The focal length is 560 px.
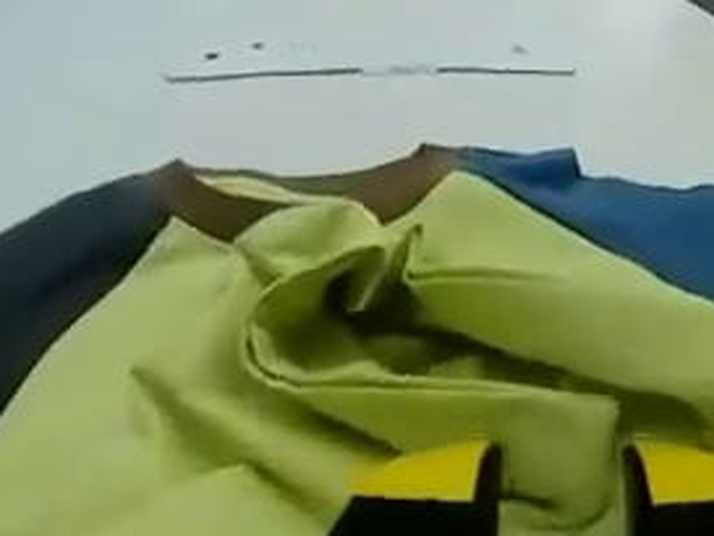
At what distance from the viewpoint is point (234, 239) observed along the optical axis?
19.1cm

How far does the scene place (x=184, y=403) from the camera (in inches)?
5.28

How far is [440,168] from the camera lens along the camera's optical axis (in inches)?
8.60

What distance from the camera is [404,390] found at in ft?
0.44

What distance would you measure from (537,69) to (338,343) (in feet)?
0.94

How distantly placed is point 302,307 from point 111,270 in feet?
0.25

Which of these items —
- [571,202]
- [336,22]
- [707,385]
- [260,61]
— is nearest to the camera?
[707,385]

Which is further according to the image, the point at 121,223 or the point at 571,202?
the point at 571,202

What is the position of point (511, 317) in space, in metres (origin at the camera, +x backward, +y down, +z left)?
(-0.144, 0.014, -0.041)

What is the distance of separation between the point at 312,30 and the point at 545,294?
30.7cm

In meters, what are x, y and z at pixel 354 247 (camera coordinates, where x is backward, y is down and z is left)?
(-0.161, -0.006, 0.001)

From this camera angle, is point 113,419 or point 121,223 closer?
point 113,419

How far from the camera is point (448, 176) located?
213 millimetres

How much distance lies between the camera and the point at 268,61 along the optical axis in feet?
1.08

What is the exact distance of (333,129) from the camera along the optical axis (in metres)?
0.27

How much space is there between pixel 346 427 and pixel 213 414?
0.04 m

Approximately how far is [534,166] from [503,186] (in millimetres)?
29

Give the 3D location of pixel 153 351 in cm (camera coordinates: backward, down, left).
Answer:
(-14.8, 2.4, 5.9)

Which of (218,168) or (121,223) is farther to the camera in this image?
(218,168)

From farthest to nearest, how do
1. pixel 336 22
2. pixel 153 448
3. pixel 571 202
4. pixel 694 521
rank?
pixel 336 22 → pixel 571 202 → pixel 153 448 → pixel 694 521

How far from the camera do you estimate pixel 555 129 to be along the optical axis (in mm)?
292

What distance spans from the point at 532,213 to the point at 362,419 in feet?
0.37

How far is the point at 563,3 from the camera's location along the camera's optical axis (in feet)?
1.69
